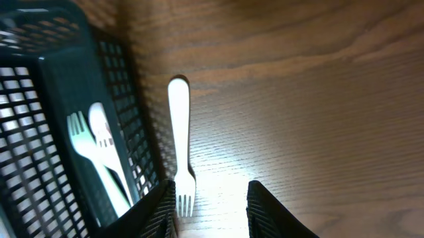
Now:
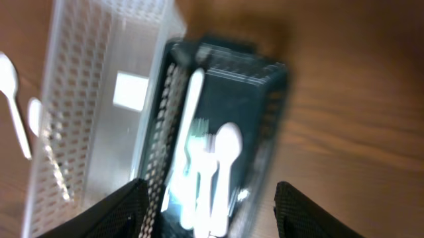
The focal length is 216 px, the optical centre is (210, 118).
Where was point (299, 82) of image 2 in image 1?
[141, 25]
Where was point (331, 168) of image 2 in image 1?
[223, 107]
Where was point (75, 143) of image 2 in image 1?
out of view
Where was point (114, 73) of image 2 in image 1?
out of view
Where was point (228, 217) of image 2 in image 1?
hidden
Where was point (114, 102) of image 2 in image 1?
out of view
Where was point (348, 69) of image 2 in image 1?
out of view
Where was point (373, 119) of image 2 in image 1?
[241, 31]
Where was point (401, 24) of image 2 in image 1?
out of view
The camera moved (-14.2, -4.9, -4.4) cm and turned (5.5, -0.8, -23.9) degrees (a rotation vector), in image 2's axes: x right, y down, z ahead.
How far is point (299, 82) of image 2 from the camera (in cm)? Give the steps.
Same point in image 1: (141, 25)
Lens distortion: small
With the camera's turn undone = (141, 25) rotated by (-5.5, 0.8, 23.9) degrees = (184, 30)
Shift in x = 184 - 299 = -115 px
Pixels from centre = 184 - 210 = -26 px
Depth = (focal length * move right - pixels from centre * move ahead) / shift = (216 * (-14.2) - (-26) * (-4.4)) / (-115) = (-3067.2 - 114.4) / (-115) = -3181.6 / (-115) = 27.7 cm
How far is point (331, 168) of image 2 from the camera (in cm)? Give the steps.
Same point in image 1: (223, 107)
Lens distortion: small
With the camera's turn undone = (223, 107) rotated by (-5.5, 0.8, 23.9) degrees = (225, 134)
Shift in x = 225 - 331 = -106 px
Pixels from centre = 225 - 210 = 15 px
Depth = (focal length * move right - pixels from centre * move ahead) / shift = (216 * (-14.2) - 15 * (-4.4)) / (-106) = (-3067.2 - (-66)) / (-106) = -3001.2 / (-106) = 28.3 cm
